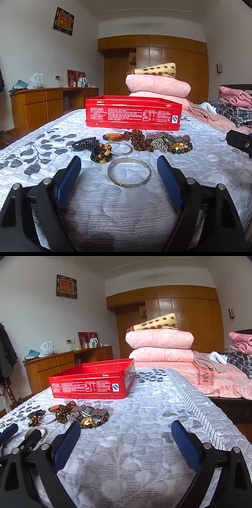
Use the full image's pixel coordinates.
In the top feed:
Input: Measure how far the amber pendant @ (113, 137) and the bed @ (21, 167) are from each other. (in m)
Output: It's about 0.159 m.
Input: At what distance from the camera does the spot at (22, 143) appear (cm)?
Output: The spot at (22, 143) sits about 16.0 cm away.
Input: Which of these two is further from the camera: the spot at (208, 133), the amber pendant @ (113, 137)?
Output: That's the spot at (208, 133).
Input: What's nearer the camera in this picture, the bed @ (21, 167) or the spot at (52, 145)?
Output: The bed @ (21, 167) is nearer.
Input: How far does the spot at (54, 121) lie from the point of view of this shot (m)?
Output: It's 0.325 m away.
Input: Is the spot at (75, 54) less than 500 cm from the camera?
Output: Yes.
